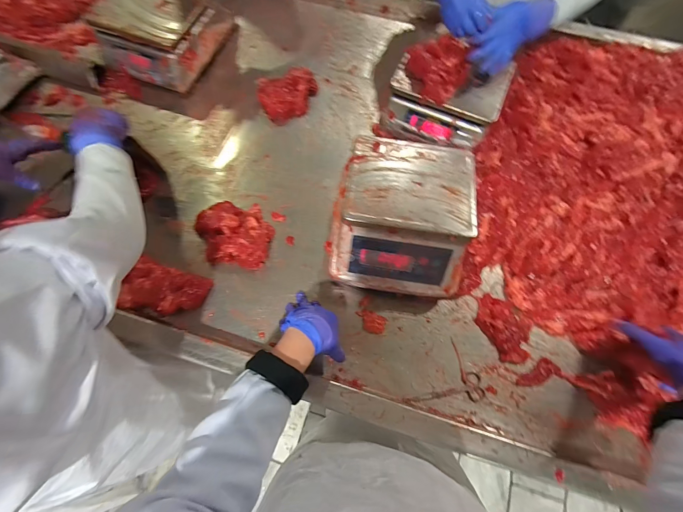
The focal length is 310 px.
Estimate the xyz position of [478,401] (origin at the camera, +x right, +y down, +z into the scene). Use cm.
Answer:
(22.6, 24.1, 52.1)

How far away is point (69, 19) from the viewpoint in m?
0.837

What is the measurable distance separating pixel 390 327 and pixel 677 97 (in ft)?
2.571

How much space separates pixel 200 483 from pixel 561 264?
65.3 centimetres

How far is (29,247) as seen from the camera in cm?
30.2

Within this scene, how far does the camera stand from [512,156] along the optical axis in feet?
2.120

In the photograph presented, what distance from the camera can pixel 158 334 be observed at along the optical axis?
0.506 m

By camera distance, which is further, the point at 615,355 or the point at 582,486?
the point at 615,355

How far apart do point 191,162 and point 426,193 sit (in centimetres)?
51.6

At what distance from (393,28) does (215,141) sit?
57.1 cm

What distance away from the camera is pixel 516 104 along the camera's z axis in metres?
0.707

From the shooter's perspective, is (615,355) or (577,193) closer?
(615,355)

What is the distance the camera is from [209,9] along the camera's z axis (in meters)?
0.733

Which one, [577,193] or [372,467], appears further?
[577,193]

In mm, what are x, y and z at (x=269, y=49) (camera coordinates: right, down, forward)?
(-189, -537, 817)

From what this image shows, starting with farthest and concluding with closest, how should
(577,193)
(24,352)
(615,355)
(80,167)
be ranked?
(577,193), (615,355), (80,167), (24,352)

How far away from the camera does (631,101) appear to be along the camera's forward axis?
0.682 metres

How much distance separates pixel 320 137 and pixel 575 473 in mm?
756

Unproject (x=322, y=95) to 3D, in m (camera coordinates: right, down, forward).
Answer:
(-0.048, -0.396, 0.776)

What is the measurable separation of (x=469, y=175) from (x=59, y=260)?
54.8cm

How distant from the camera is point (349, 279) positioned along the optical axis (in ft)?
1.797

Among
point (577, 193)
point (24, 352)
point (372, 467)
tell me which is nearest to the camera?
point (24, 352)

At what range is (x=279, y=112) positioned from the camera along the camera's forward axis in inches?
28.40
